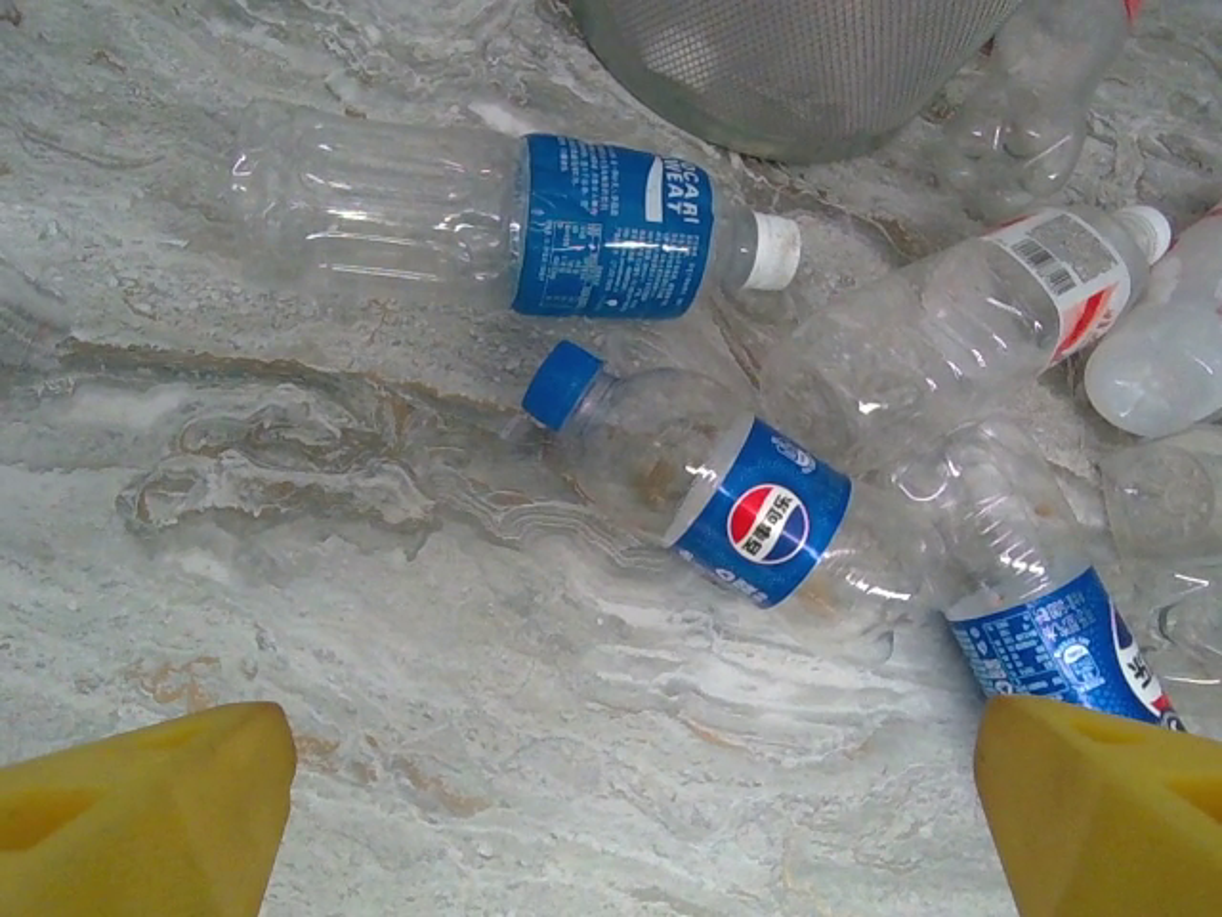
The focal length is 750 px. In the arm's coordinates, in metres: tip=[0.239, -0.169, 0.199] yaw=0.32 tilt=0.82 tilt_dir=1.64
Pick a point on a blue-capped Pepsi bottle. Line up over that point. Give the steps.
Blue-capped Pepsi bottle: pixel (736, 507)
Going straight down, the gripper lands at: (492, 732)
Offset right in the image ≈ 0.069 m
Offset up in the image ≈ 0.070 m
Image right, in the arm's axes = (cos(yaw), sin(yaw)) = (cos(0.32), sin(0.32)) = (0.949, 0.315)
Image up, in the arm's axes = (-sin(yaw), cos(yaw)) = (-0.315, 0.949)
Move = offset right × image right + offset up × image up = 0.069 × (0.949, 0.315) + 0.070 × (-0.315, 0.949) = (0.043, 0.088) m
New position = tip + move = (0.239, -0.169) + (0.043, 0.088) = (0.282, -0.081) m
Length of the move = √(0.043² + 0.088²) = 0.098 m
Lined up already (within 0.02 m)? 0.098 ≥ 0.02, so no
